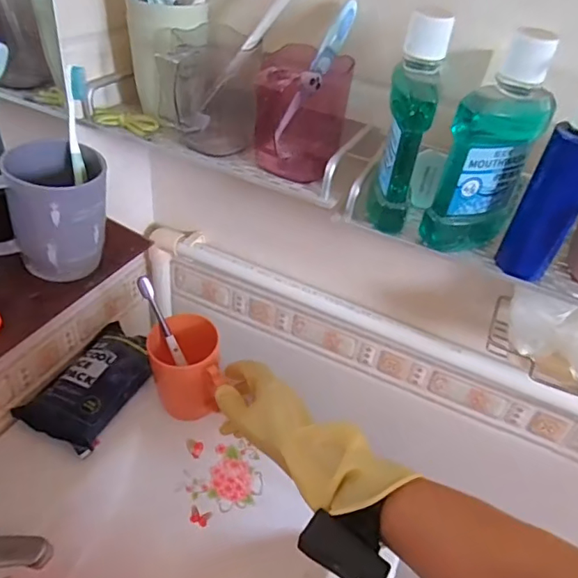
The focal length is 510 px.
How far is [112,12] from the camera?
540mm

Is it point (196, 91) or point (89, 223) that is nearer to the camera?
point (89, 223)

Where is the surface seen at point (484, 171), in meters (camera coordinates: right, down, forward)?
(0.149, -0.090, 0.389)

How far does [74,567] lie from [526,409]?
56.2 centimetres

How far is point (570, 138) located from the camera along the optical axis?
351 mm

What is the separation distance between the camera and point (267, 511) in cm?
58.2

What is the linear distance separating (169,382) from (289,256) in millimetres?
216

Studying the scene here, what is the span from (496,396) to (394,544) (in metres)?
0.309

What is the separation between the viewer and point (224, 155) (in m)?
0.523

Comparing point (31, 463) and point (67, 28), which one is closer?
point (67, 28)

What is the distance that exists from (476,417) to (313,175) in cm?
40.2

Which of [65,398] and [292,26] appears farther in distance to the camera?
[65,398]

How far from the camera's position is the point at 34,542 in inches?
18.50

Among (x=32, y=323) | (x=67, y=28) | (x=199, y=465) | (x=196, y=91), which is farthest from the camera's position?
(x=199, y=465)

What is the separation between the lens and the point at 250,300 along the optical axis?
0.742 metres

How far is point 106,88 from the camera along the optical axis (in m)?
0.566

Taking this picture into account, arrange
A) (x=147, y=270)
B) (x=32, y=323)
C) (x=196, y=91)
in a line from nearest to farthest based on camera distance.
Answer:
1. (x=32, y=323)
2. (x=196, y=91)
3. (x=147, y=270)

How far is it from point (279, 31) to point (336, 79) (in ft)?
0.315

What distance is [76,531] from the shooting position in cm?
57.7

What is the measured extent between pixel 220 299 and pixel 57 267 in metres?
0.321

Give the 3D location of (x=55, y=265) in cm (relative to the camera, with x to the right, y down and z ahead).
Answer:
(-21.3, -2.1, 46.3)

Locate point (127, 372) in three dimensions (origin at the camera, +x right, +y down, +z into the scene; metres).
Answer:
(-0.205, 0.105, 0.645)

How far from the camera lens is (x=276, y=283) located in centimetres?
66.0
